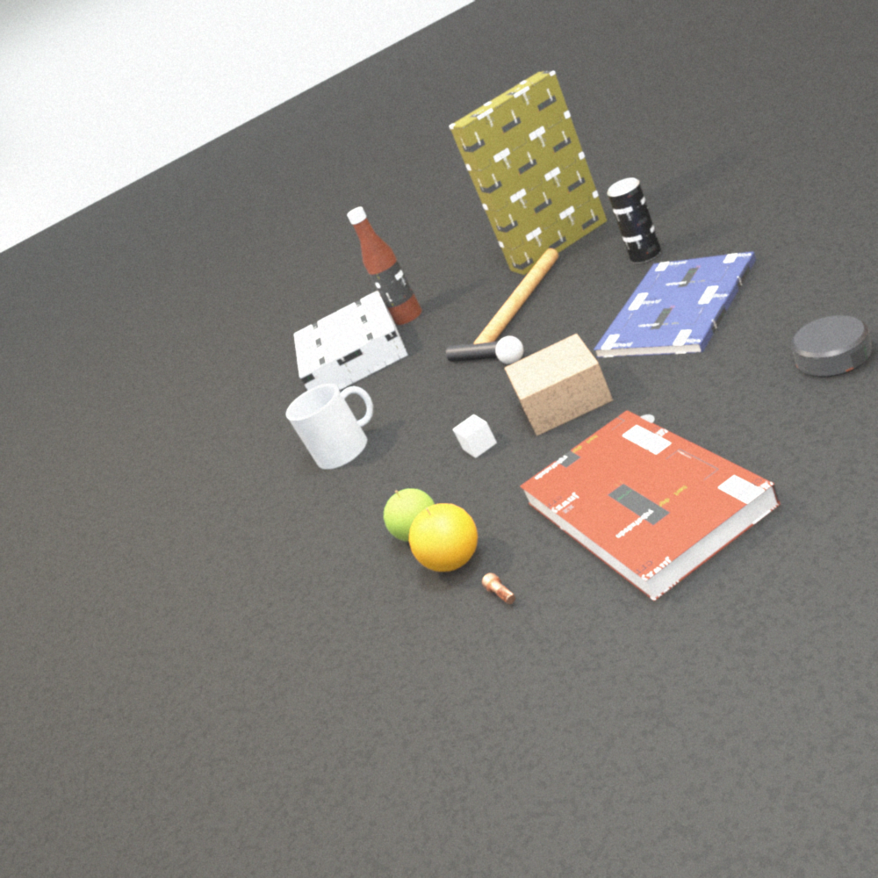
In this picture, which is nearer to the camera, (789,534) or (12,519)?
(789,534)

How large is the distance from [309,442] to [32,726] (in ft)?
1.764

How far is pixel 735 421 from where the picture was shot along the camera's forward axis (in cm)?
102.1

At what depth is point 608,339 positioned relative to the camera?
50.10 inches

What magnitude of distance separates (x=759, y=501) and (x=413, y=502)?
16.06 inches

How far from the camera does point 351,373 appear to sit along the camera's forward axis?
155.8cm

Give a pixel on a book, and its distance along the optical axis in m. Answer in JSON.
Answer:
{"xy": [676, 306], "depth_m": 1.263}

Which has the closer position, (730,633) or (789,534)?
(730,633)

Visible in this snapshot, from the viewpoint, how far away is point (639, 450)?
3.300 feet

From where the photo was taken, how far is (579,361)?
1.158 metres

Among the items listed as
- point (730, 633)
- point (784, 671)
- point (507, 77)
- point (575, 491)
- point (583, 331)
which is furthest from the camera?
point (507, 77)

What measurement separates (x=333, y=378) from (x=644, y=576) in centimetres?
84.7

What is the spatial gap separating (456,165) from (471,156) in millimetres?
961

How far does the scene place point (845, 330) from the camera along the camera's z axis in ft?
3.318

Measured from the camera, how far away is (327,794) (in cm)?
83.6

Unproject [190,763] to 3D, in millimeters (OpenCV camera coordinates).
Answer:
(-274, 358, 953)

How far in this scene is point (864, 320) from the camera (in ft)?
3.516

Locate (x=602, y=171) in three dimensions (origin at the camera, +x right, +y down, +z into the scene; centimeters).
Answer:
(35.9, -58.6, 189.1)
